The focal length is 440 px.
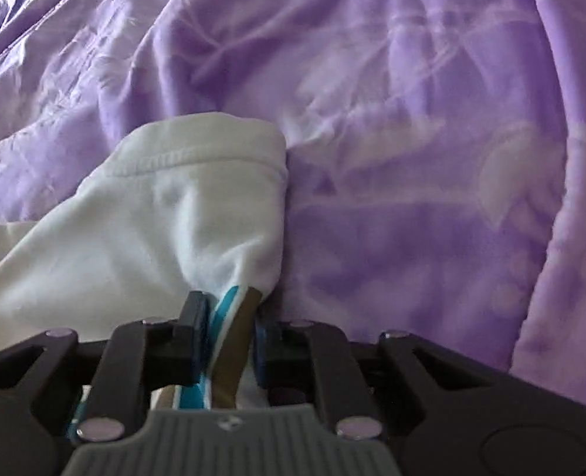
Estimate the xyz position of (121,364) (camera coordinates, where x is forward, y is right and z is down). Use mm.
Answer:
(74, -31, 24)

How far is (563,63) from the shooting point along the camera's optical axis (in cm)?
13.8

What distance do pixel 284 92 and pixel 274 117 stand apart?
0.015 meters

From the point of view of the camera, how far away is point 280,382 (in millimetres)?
93

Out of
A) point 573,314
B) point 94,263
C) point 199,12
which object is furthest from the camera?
point 199,12

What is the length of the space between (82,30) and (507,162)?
0.405 metres

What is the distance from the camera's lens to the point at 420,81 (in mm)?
168

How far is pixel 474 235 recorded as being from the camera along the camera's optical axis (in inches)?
5.16

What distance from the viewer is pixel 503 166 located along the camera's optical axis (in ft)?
0.449

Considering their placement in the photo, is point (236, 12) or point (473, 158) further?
point (236, 12)

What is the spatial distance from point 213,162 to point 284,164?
1.10 inches

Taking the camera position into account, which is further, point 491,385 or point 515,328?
point 515,328

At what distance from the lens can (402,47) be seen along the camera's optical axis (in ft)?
0.592

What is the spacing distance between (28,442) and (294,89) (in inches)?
7.27

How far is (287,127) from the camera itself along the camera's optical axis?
19.1 cm

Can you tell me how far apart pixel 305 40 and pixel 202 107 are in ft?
0.215

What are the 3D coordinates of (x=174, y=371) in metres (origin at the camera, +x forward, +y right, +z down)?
(0.089, -0.025, 0.029)

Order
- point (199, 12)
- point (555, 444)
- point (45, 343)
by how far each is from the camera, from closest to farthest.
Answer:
point (555, 444) → point (45, 343) → point (199, 12)

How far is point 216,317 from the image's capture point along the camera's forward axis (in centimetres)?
11.8

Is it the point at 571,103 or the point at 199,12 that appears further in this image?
the point at 199,12

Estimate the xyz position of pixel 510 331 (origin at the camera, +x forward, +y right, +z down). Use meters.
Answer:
(0.113, 0.063, 0.027)

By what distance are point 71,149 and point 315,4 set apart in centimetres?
17.7

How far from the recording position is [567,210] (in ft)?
0.393
